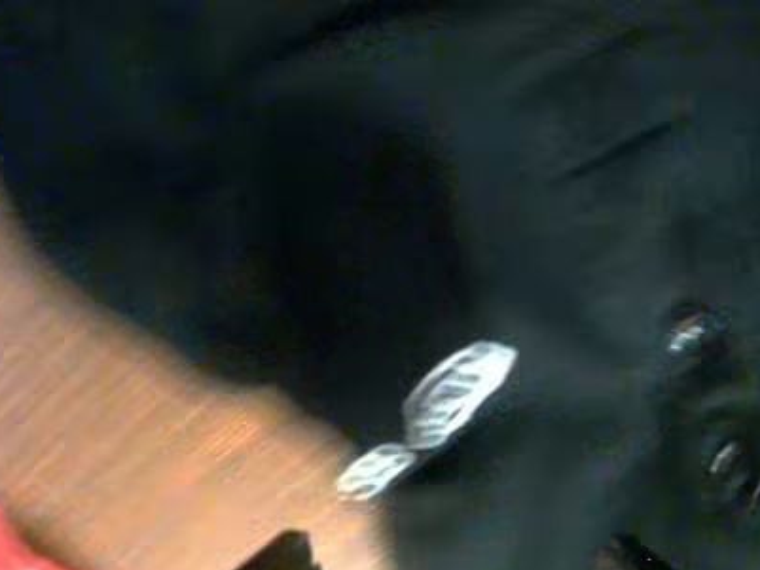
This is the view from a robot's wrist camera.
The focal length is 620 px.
Question: What's the along-axis gap between the gripper tips and the black garment at column 351, row 186? Give it in cm.
Answer: roughly 7.0 centimeters

Question: the move, not forward, that aims the claw at the black garment at column 351, row 186? Give it in cm.
Answer: left 2.4 centimeters, up 4.4 centimeters

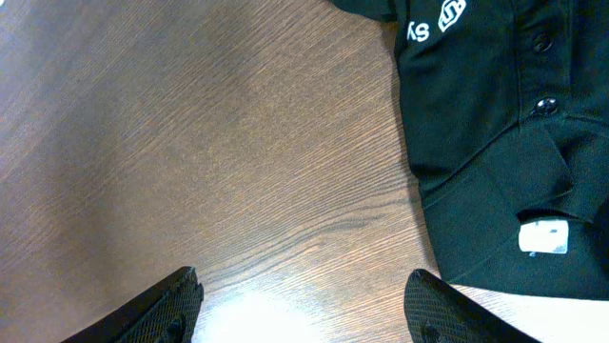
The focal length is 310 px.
Question: What's the along-axis gap between the gripper tips and the small white logo at column 444, row 23? Give it in cm.
Answer: roughly 16.5 centimeters

Question: the move, not forward, that aims the claw at the small white logo at column 444, row 23? Give it in cm.
Answer: right 9.8 centimeters, up 7.6 centimeters

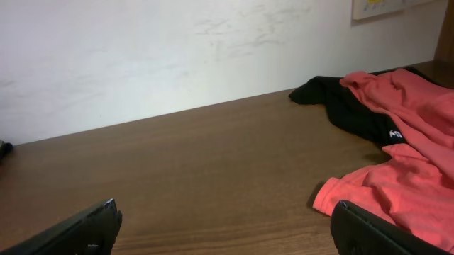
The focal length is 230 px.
Question: What's the along-axis gap between the gripper tips and the black garment at column 371, row 125? Give it in cm.
Answer: roughly 27.4 centimeters

